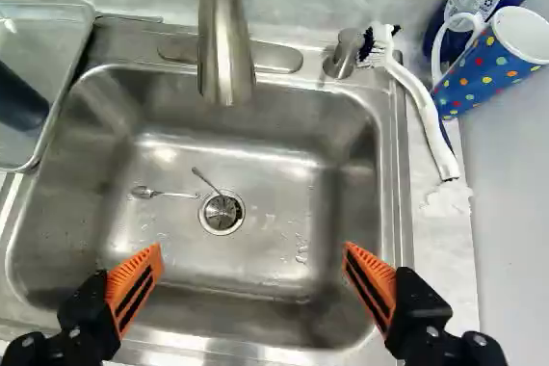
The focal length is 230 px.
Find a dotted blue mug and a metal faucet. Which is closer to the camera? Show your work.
Dotted blue mug: at (492, 61), depth ≈ 26.5 cm
Metal faucet: at (225, 37), depth ≈ 17.7 cm
Compare the depths: 17.7 < 26.5
Answer: metal faucet
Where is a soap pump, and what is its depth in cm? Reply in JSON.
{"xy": [345, 53], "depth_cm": 36.0}
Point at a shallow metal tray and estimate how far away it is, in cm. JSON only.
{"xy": [38, 39], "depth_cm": 42.1}
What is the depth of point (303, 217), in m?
0.553
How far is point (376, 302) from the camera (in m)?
0.134
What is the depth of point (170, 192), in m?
0.567
